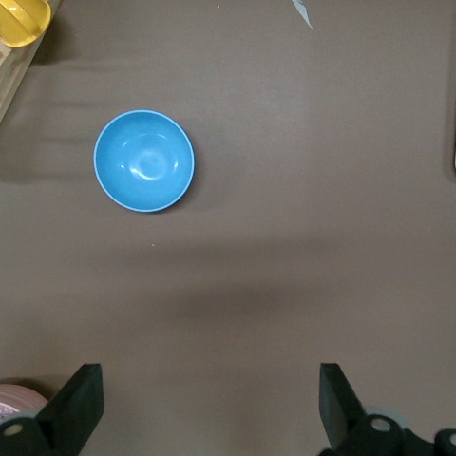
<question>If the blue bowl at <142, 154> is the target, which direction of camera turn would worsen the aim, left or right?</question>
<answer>right</answer>
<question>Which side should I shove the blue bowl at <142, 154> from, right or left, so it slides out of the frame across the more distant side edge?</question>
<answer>left</answer>
